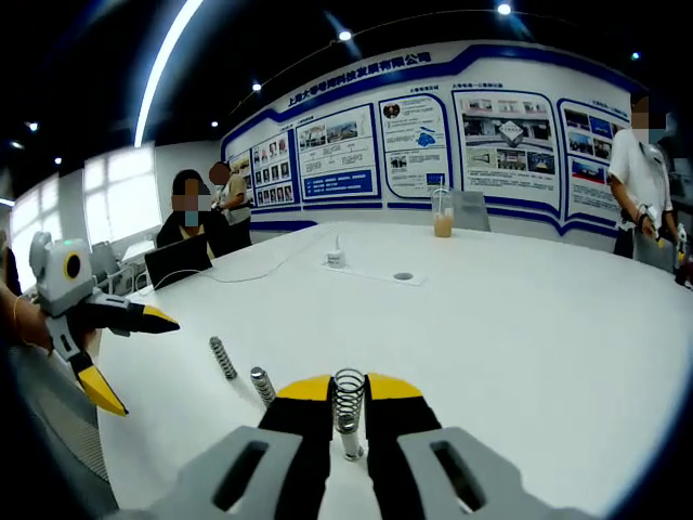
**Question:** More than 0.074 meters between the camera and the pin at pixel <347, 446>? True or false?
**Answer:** True.

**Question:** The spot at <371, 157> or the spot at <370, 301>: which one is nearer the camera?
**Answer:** The spot at <370, 301>.

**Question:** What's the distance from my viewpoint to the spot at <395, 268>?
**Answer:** 0.522 meters.

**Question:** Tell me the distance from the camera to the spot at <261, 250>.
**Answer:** 0.800 meters.

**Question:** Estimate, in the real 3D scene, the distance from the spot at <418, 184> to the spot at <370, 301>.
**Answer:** 1.961 meters.

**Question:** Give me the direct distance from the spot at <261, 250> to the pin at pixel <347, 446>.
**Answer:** 0.773 meters.

